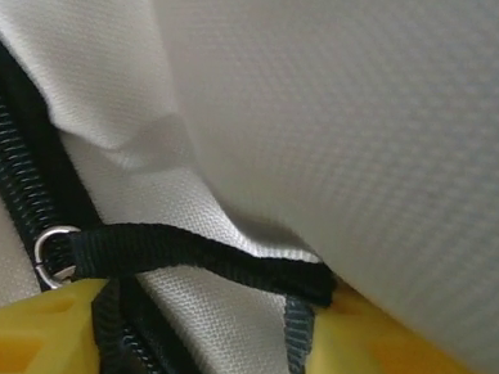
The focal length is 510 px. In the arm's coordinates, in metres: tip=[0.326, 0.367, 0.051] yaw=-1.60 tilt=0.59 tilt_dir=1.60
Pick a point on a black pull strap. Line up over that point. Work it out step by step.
Black pull strap: pixel (188, 252)
Where the gripper would land: (244, 256)
Error right in the picture ≈ -0.005 m
Error up in the picture ≈ 0.009 m
Picture right, in the arm's axes = (cos(yaw), sin(yaw)) = (cos(-1.60), sin(-1.60)) = (-0.029, -1.000)
Picture up, in the arm's axes = (-sin(yaw), cos(yaw)) = (1.000, -0.029)
Move = error right × picture right + error up × picture up = -0.005 × (-0.029, -1.000) + 0.009 × (1.000, -0.029) = (0.009, 0.005) m
New position = tip + move = (0.326, 0.367) + (0.009, 0.005) = (0.335, 0.372) m
Distance to move = √(0.009² + 0.005²) = 0.010 m
Lined up already (within 0.02 m)? 0.010 < 0.02, so yes
